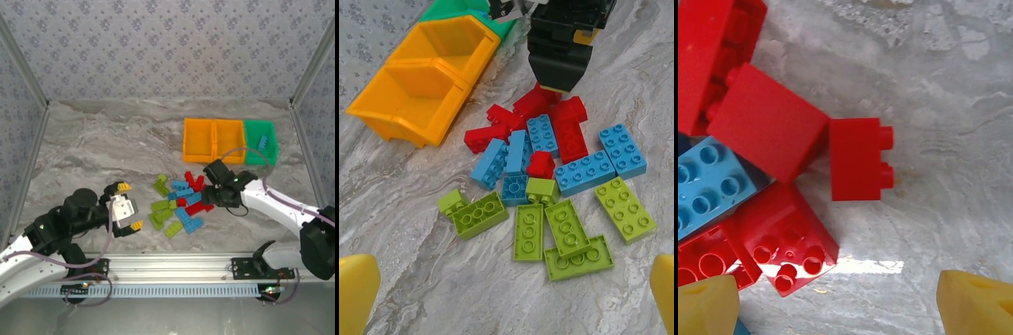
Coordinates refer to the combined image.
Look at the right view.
**Question:** does the red two-by-two brick located at (x=785, y=247) fall within 20 mm of gripper tips
Format: JSON
**Answer:** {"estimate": false}

**Question:** To get the tool pointing straight at the small red brick located at (x=855, y=159), which way do I go and by how much (mm)? Format: JSON Use signs: + is right and up.
**Answer:** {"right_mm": 7, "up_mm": 32}

**Question:** how much further forward from fingertips to the small red brick located at (x=855, y=159)
Report lengths in mm. Format: JSON
**Answer:** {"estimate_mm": 32}

